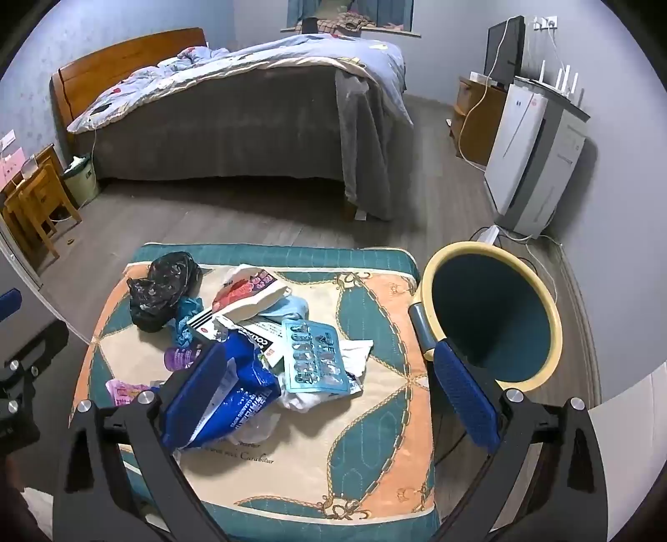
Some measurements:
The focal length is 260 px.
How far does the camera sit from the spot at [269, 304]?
30.3 cm
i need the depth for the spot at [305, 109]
59.5 cm
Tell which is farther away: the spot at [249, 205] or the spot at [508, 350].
The spot at [249, 205]
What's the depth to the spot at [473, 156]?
123.8 cm
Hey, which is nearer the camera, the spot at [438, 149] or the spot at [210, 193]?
The spot at [210, 193]
